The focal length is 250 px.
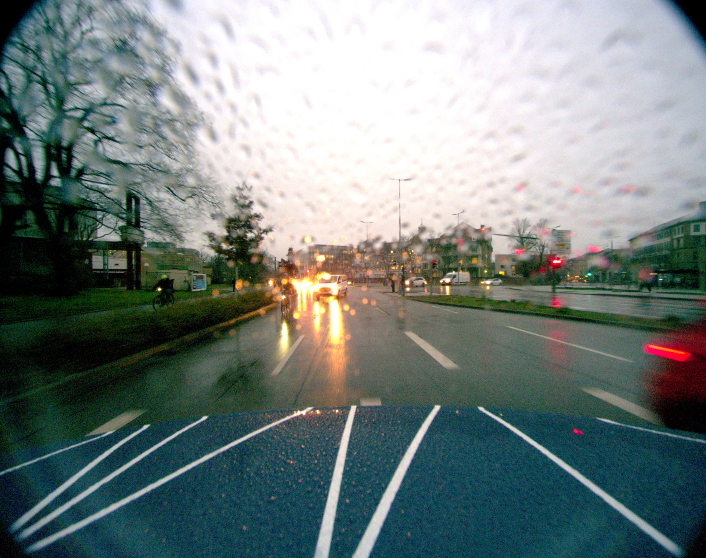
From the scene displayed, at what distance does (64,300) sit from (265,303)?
11623mm

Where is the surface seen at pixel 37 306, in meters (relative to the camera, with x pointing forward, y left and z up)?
(11.78, 15.03, -1.19)

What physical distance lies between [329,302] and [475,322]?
35.7ft

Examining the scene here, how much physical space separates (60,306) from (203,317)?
34.2ft

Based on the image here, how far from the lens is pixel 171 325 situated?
7.17m

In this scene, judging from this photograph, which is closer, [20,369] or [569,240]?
[20,369]

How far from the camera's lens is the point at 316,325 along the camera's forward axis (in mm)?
9168

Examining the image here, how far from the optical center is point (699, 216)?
76.4 metres

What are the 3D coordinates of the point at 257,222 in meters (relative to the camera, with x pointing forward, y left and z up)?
(12.74, 4.97, 3.06)

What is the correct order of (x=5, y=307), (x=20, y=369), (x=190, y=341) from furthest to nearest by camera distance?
(x=5, y=307) → (x=190, y=341) → (x=20, y=369)

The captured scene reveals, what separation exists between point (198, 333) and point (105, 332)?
266cm

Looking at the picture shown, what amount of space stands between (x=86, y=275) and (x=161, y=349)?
96.8 feet

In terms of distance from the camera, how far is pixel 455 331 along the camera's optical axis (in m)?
7.45

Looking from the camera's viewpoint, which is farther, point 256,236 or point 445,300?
point 445,300

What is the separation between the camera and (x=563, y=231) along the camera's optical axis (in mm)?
24182

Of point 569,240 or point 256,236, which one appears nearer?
point 256,236

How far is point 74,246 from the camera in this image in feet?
50.9

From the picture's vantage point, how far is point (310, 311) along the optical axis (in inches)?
522

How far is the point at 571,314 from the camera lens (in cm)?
946

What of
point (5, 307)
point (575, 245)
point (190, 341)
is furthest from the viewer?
point (575, 245)

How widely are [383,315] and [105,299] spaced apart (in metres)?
18.0

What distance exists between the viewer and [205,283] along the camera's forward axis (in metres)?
26.8

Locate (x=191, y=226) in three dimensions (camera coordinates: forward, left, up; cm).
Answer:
(1702, 1115, 382)
